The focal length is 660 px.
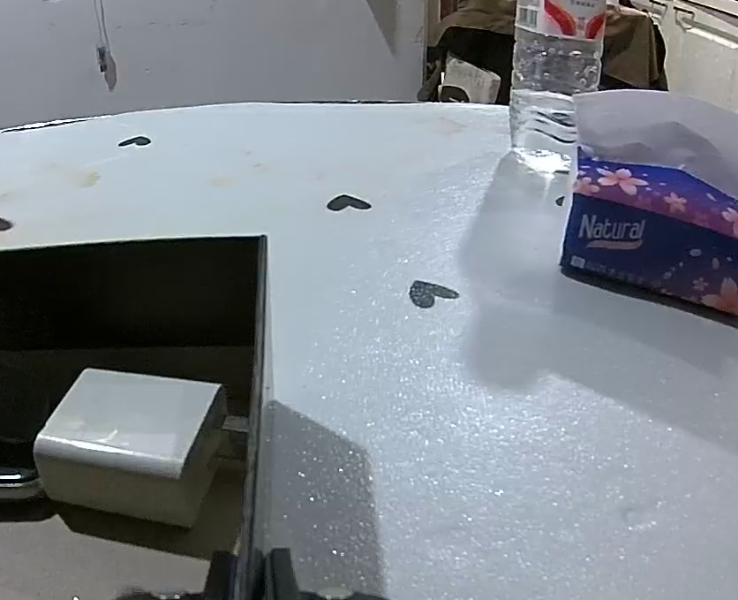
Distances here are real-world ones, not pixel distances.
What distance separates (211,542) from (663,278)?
0.263 meters

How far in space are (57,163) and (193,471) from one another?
15.57 inches

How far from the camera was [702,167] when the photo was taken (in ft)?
1.076

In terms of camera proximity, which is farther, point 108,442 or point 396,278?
point 396,278

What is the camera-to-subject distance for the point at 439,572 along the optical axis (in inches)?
7.21

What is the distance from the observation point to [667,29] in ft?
6.476

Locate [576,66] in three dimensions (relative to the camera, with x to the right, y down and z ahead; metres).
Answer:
(0.157, -0.175, 0.451)

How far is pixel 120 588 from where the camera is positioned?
16.7 cm

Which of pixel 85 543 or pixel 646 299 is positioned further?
pixel 646 299

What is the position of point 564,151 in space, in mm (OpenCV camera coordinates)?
(152, -116, 485)

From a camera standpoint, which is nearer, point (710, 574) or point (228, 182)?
point (710, 574)

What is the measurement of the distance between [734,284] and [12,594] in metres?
0.349

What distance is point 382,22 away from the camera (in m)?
1.128

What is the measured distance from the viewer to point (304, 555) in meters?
0.185

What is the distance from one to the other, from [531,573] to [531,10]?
1.315 feet

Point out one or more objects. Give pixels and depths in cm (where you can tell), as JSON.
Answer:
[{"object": "tissue box", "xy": [670, 232], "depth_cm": 31.4}, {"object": "water bottle", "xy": [560, 20]}, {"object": "charger", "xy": [136, 444], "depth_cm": 17.9}]

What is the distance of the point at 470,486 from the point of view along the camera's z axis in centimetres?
21.4

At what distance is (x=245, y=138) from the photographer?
0.522 m
